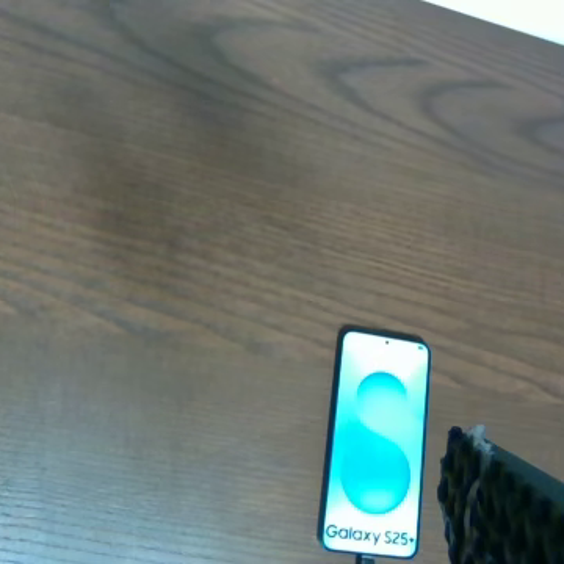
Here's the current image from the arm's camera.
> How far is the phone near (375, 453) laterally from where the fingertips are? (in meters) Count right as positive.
0.119
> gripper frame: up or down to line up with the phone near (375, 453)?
down
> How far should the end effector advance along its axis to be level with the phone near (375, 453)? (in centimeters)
21.1
